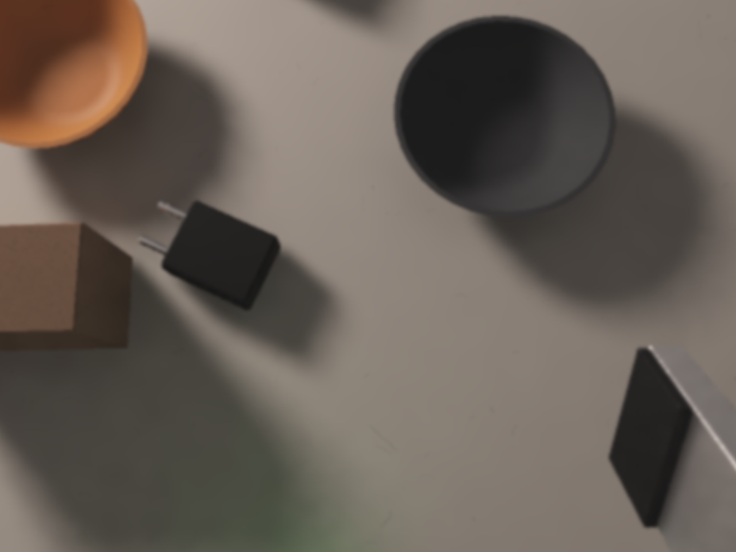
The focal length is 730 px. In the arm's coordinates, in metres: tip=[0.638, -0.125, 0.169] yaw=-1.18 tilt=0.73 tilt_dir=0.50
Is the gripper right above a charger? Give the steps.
Charger: pixel (218, 252)
Spot straight below the gripper: (338, 413)
Offset right in the image: about -0.056 m
Offset up in the image: about 0.071 m
Image right, in the arm's axes = (cos(yaw), sin(yaw)) = (cos(-1.18), sin(-1.18)) = (0.381, -0.925)
Image up, in the arm's axes = (-sin(yaw), cos(yaw)) = (0.925, 0.381)
Move = offset right * image right + offset up * image up = -0.056 * (0.381, -0.925) + 0.071 * (0.925, 0.381) = (0.044, 0.079) m
Target = tip + move = (0.638, -0.125) + (0.044, 0.079) = (0.682, -0.046) m
Length of the move = sqrt(0.044^2 + 0.079^2) = 0.090 m
Lined up (within 0.02 m)? 0.090 >= 0.02, so no
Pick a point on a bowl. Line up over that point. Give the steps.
Bowl: pixel (504, 116)
Spot straight below the gripper: (338, 413)
Offset right in the image: about 0.082 m
Offset up in the image: about 0.144 m
Image right, in the arm's axes = (cos(yaw), sin(yaw)) = (cos(-1.18), sin(-1.18)) = (0.381, -0.925)
Image up, in the arm's axes = (-sin(yaw), cos(yaw)) = (0.925, 0.381)
Move = offset right * image right + offset up * image up = 0.082 * (0.381, -0.925) + 0.144 * (0.925, 0.381) = (0.164, -0.021) m
Target = tip + move = (0.638, -0.125) + (0.164, -0.021) = (0.802, -0.146) m
Length of the move = sqrt(0.164^2 + (-0.021)^2) = 0.165 m
Lined up already (within 0.02 m)? 0.165 >= 0.02, so no
